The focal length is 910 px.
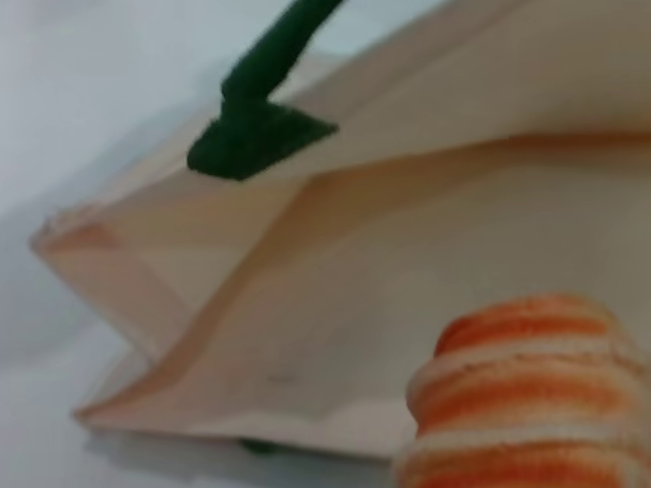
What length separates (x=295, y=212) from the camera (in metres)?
0.432

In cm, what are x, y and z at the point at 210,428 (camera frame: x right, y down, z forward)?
(-4.5, 7.2, 36.2)

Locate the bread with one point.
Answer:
(535, 444)

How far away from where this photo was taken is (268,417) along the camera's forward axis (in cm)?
36.1

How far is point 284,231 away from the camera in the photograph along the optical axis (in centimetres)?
42.6

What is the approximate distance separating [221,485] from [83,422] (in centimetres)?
6.7

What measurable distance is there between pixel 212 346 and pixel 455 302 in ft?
0.345

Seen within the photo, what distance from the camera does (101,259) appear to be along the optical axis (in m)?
0.387

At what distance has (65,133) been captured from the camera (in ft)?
1.854

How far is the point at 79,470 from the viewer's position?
1.223ft

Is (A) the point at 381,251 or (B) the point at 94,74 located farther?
(B) the point at 94,74

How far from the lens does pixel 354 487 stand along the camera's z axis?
13.74 inches

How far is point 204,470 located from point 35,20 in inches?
18.46

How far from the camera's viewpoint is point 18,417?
39.4 cm

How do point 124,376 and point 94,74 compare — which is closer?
point 124,376

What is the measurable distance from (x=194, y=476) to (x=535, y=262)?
0.167 metres

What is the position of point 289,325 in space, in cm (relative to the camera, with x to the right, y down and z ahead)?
(-1.6, 3.5, 39.5)
